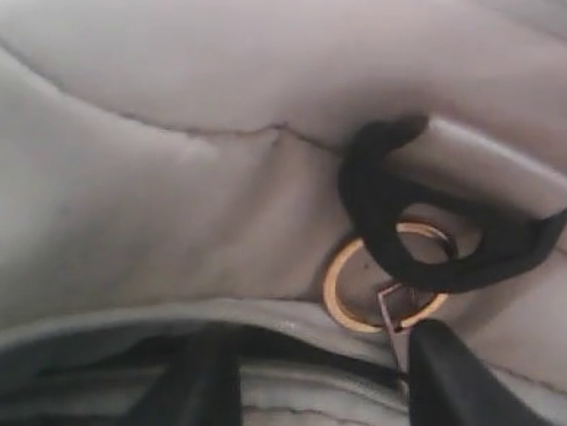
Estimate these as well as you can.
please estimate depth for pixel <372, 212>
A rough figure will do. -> I'd estimate 13 cm.
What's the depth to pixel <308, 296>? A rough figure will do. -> That's 15 cm.
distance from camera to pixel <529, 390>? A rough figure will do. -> The depth is 16 cm.
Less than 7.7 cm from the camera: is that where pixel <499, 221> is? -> No
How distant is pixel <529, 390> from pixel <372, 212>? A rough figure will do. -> I'd say 6 cm.
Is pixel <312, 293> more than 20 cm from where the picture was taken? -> No
